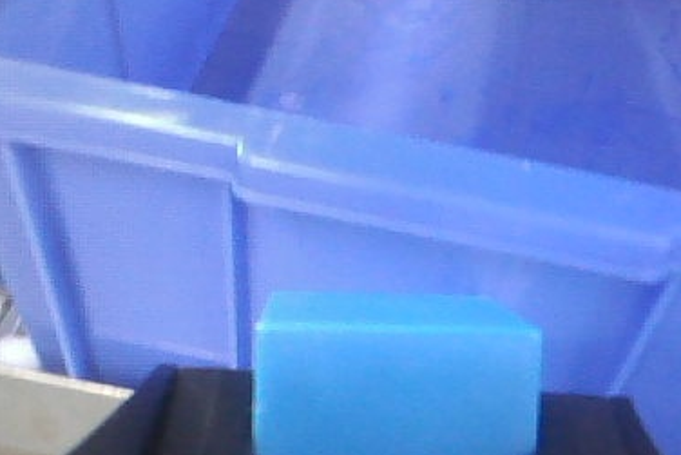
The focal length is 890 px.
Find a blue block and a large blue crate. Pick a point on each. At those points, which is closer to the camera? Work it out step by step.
Blue block: at (392, 446), depth ≈ 10.5 cm
Large blue crate: at (413, 222), depth ≈ 26.2 cm
Comparison: 10.5 < 26.2
Closer: blue block
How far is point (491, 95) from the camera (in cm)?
55.1
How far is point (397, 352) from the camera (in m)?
0.102
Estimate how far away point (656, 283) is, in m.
0.278
